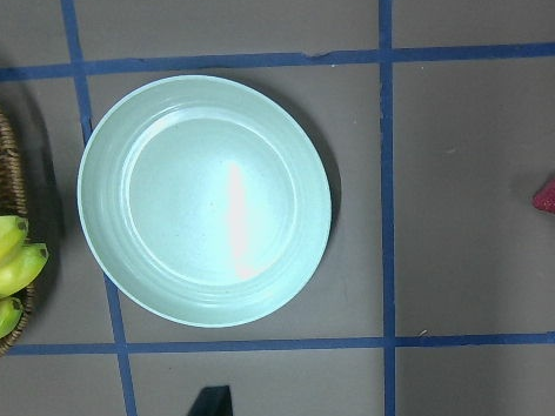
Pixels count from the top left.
For my lab report, what is the width of the plate near (x=202, y=190)?
(1) 7.6 centimeters
(2) 12.3 centimeters
(3) 4.7 centimeters
(4) 19.8 centimeters
4
